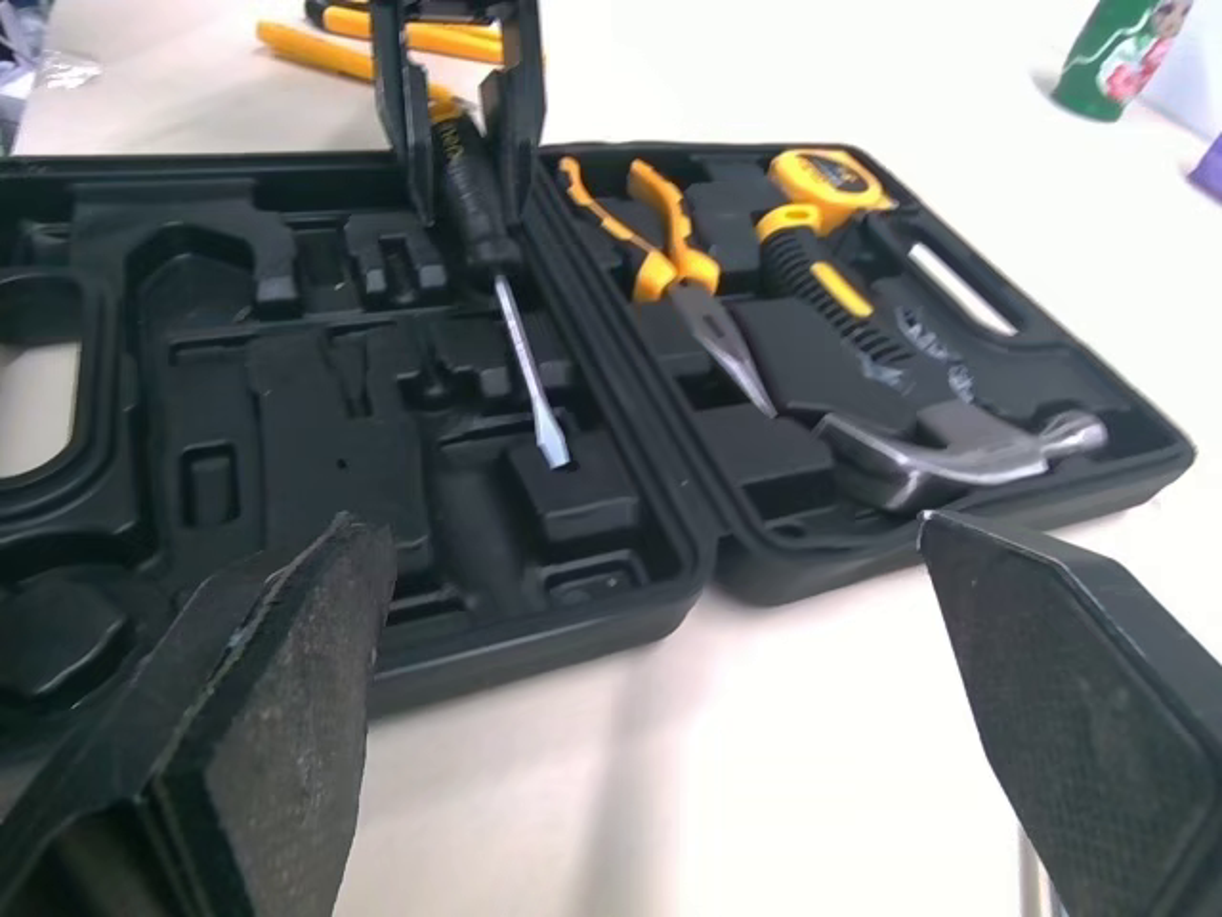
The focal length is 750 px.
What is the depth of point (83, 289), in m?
0.223
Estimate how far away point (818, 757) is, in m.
0.185
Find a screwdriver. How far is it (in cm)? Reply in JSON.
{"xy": [468, 180], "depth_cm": 27.0}
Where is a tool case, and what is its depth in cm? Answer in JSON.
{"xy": [294, 362], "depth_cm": 22.7}
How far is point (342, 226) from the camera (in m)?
0.284
